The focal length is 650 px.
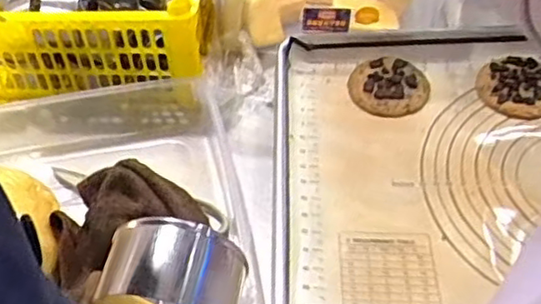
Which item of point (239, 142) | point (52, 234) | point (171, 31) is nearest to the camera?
point (52, 234)

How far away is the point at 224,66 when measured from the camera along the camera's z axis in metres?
0.79

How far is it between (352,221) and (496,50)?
298mm

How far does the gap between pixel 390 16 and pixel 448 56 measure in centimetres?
8.2

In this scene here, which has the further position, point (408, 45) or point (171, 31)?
point (408, 45)

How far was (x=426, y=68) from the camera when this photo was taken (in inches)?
30.72

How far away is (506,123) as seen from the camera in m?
0.73

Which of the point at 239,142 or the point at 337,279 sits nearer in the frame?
the point at 337,279

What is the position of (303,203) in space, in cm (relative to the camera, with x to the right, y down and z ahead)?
(3.3, 5.2, 66.0)

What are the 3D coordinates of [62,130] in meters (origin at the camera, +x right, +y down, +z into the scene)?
(-0.249, -0.026, 0.757)

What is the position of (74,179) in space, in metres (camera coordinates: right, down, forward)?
(-0.215, 0.030, 0.692)

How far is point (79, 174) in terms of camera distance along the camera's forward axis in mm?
697

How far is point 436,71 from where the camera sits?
2.561 feet

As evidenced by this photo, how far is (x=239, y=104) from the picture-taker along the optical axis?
0.77 meters

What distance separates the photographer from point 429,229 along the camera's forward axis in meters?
0.64

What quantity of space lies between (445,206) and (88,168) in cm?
38.0

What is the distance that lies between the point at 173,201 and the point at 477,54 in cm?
40.9

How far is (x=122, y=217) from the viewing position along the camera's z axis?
1.948ft

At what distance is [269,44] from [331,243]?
0.31m

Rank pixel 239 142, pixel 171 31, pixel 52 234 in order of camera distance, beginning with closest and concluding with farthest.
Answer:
pixel 52 234, pixel 171 31, pixel 239 142

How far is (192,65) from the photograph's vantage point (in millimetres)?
717

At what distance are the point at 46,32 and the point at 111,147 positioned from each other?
15.0cm

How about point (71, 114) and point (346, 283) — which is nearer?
point (346, 283)
